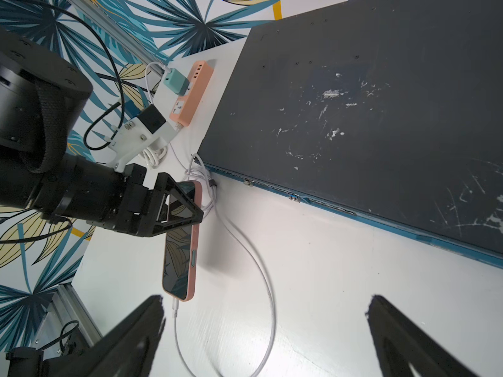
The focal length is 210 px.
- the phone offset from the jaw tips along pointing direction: 0.160m
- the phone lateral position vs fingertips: left: 0.116m
